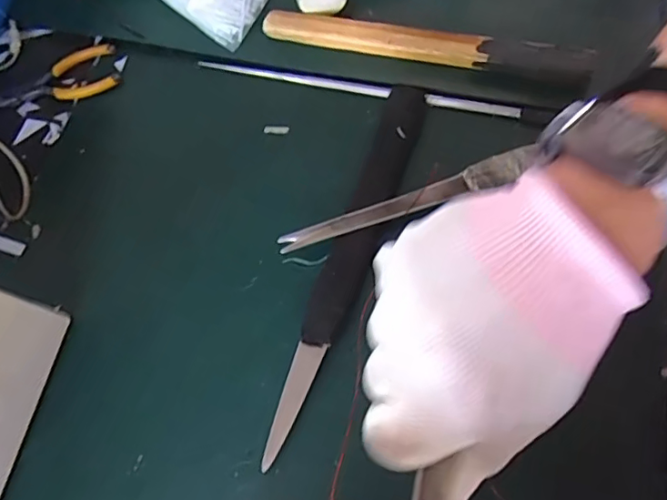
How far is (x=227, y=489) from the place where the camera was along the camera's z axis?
0.354 meters

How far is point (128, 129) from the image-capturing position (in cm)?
45.4

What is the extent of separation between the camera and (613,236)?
0.734ft

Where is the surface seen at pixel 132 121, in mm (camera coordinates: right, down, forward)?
(-161, -105, 455)

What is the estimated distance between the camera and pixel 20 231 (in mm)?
435

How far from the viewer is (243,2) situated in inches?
17.88

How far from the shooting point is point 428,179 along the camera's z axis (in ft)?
1.321

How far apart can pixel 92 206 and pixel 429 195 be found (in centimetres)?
25.2

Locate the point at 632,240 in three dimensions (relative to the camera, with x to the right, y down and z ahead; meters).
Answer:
(0.123, -0.004, 0.223)

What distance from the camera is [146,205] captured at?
0.425 m

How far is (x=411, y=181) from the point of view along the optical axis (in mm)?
405

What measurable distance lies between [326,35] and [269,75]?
2.19 inches

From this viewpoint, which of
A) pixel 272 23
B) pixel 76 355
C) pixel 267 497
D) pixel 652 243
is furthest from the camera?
pixel 272 23

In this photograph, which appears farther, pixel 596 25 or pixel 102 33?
pixel 102 33

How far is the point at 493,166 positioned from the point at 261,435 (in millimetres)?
232

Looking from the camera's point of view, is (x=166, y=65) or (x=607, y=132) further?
(x=166, y=65)

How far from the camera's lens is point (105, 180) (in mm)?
443

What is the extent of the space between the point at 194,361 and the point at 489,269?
9.36 inches

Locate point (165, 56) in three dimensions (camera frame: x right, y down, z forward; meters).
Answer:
(-0.142, -0.165, 0.472)

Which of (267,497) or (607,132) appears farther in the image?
(267,497)

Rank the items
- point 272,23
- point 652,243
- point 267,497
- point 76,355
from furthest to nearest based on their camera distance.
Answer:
point 272,23 > point 76,355 > point 267,497 > point 652,243

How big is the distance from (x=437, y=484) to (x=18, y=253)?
35.2 centimetres

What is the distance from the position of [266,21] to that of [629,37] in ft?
0.940
